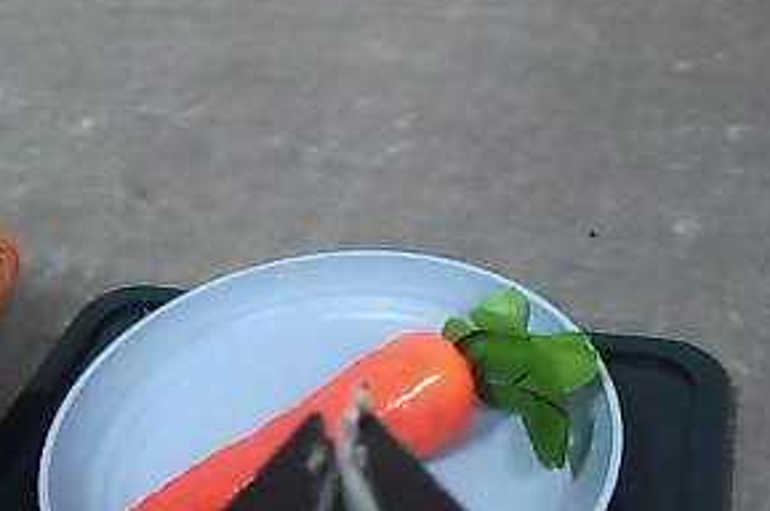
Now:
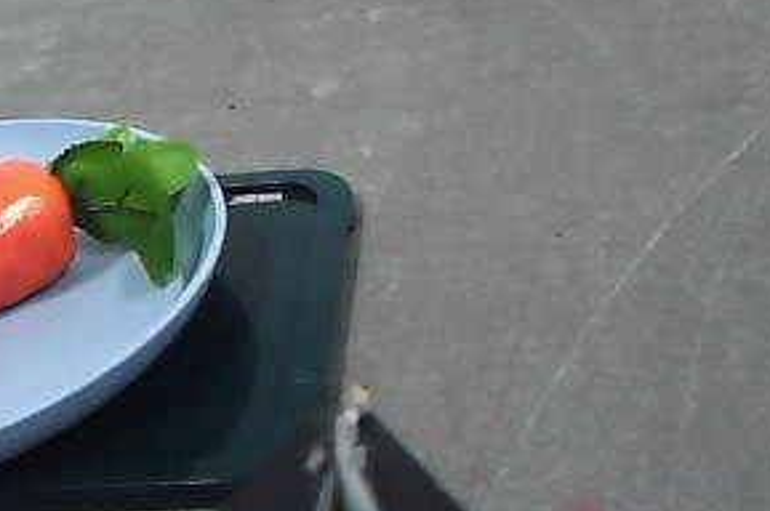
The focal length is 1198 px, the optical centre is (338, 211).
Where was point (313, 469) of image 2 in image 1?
on the gripper
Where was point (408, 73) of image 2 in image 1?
out of view
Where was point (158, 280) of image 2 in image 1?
[545, 461]
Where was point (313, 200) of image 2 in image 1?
[688, 384]
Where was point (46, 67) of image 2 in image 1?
[408, 153]
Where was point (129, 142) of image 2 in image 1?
[531, 326]
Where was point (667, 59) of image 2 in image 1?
out of view
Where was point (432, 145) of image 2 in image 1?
out of view
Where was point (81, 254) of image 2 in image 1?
[468, 408]
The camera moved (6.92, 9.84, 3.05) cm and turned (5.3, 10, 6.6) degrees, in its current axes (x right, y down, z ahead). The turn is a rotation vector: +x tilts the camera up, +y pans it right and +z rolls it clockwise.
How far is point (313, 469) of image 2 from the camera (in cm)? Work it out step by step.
In image 1: it moves with the camera, so can't triangulate
Depth by eye: about 11.1 cm
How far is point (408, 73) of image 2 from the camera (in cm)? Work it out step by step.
In image 1: out of view, so can't triangulate
Depth by eye: about 52.7 cm
